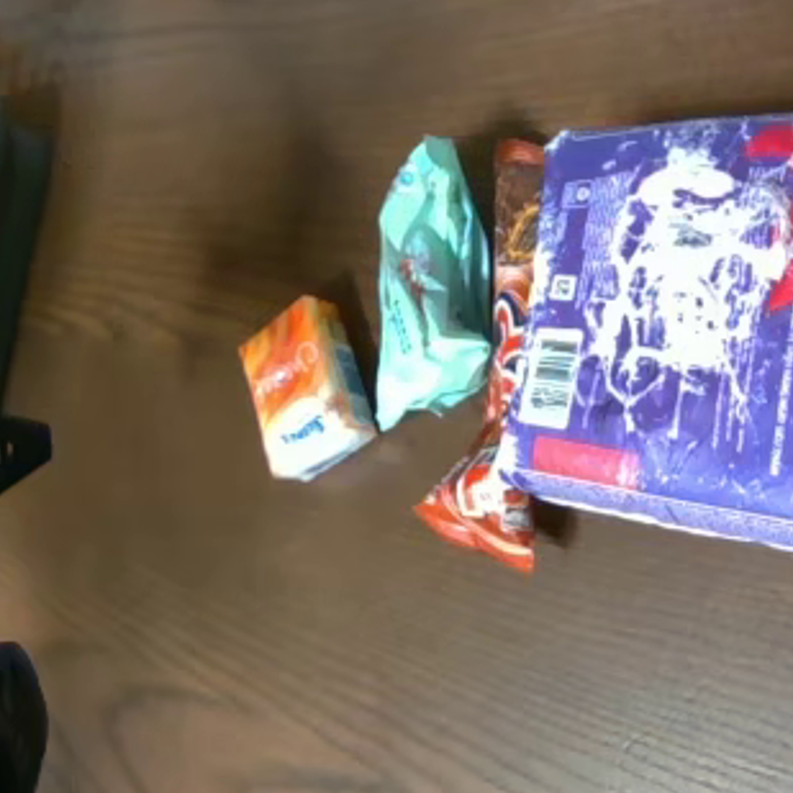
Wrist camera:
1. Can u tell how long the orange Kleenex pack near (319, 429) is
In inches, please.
around 3.0 inches
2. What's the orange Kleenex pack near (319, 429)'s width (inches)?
around 2.1 inches
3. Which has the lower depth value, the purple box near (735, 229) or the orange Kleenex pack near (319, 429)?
the purple box
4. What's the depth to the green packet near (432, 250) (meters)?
around 0.346 meters
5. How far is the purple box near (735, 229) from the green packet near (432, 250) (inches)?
around 5.4 inches
